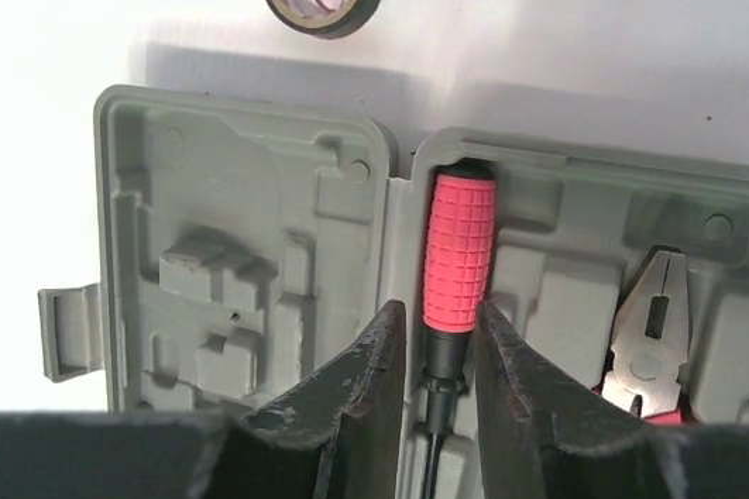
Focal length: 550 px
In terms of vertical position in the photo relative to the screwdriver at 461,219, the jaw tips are further down.
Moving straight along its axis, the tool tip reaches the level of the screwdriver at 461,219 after 3.9 centimeters.
